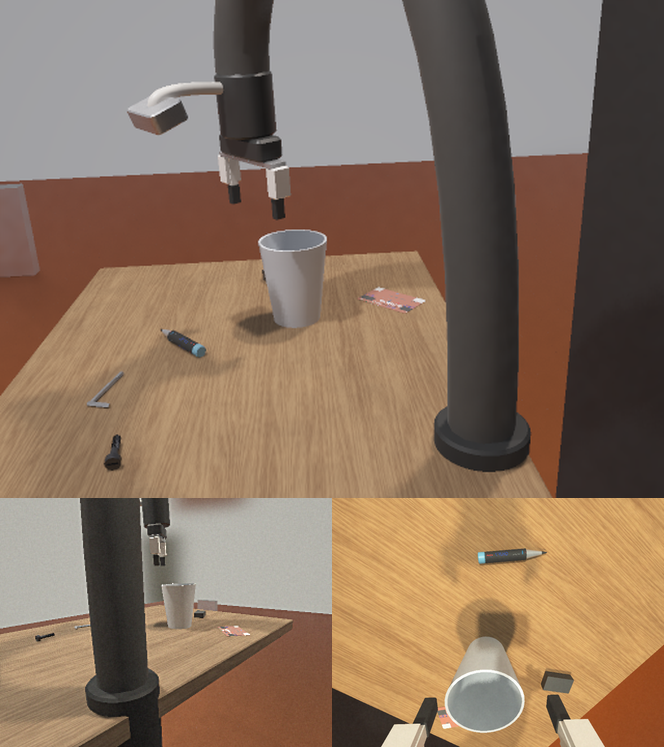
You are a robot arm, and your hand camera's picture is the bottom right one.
[INFO] more distant: the cup at (484, 690) or the block at (557, 682): The block
[INFO] the marker at (507, 555) depth: 26 centimeters
[INFO] the spot at (443, 675) depth estimate: 33 centimeters
[INFO] the spot at (341, 561) or the spot at (636, 710) farther away: The spot at (636, 710)
[INFO] the spot at (609, 695) behind the spot at (437, 683) (depth): 99 centimeters
[INFO] distance camera to the spot at (558, 655): 33 centimeters
[INFO] sensor-to-spot at (505, 726) distance: 23 centimeters
